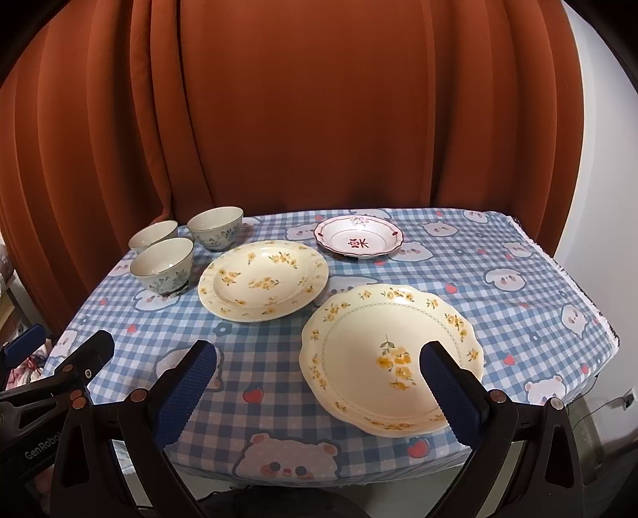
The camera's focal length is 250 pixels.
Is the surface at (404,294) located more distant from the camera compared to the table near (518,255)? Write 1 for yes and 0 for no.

0

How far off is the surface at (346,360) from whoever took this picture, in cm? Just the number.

27.1

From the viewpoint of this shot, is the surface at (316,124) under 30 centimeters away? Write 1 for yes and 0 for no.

0

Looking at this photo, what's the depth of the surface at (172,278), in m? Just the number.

0.341

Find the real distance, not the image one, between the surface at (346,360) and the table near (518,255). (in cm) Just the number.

52.5

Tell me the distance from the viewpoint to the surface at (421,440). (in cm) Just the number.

18.9

